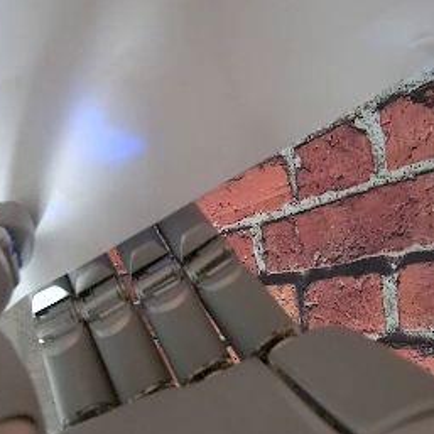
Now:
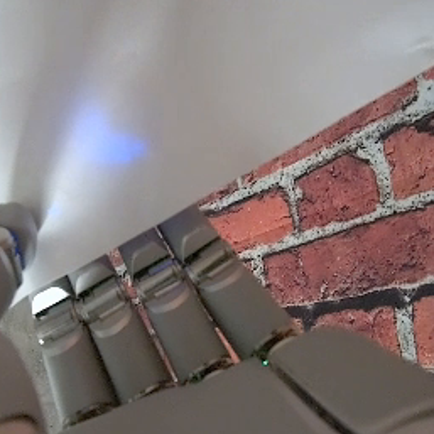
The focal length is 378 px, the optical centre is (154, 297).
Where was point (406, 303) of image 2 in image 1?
[392, 270]
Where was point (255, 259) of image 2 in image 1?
[254, 227]
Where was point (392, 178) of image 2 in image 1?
[387, 148]
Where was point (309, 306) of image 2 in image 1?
[303, 272]
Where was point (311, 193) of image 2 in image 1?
[310, 162]
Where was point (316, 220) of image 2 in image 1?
[313, 189]
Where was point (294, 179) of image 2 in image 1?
[294, 148]
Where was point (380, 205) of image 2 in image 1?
[374, 174]
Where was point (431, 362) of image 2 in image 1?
[412, 326]
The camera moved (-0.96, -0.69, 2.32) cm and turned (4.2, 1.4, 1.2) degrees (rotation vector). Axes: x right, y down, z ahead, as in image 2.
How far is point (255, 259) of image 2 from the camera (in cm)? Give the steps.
In image 1: (254, 227)
Lens distortion: small, but non-square pixels can throw off triangulation
Estimated depth ≈ 45.7 cm
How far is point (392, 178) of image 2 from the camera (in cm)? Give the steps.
In image 1: (387, 148)
Lens distortion: small, but non-square pixels can throw off triangulation
Estimated depth ≈ 33.4 cm
